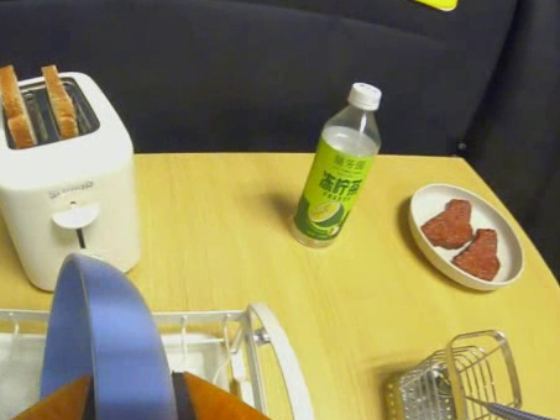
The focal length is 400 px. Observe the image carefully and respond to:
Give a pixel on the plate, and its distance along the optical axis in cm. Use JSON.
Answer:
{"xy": [111, 371], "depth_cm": 10.4}

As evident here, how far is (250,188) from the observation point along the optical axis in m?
0.56

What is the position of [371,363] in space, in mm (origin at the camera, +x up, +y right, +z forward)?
(-171, 103, 376)

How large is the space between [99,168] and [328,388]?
0.987 ft

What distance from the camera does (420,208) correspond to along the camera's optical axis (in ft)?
1.90

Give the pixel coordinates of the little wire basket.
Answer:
(444,398)

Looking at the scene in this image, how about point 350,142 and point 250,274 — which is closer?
point 350,142

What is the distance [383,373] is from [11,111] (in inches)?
17.63

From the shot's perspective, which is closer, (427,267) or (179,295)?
(179,295)

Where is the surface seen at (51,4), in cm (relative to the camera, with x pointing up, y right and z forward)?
(30.8, -26.1, 39.0)

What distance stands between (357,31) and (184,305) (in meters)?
0.55

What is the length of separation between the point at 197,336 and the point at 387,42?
62.5 cm

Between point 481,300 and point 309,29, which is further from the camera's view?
point 309,29

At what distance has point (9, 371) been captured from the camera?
0.26 metres

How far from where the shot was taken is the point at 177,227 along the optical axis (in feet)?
1.54

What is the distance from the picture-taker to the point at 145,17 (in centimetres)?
46.2

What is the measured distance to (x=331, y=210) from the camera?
44.7 centimetres

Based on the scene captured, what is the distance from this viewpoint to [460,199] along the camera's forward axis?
0.62 m

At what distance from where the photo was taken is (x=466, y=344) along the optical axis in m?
0.32
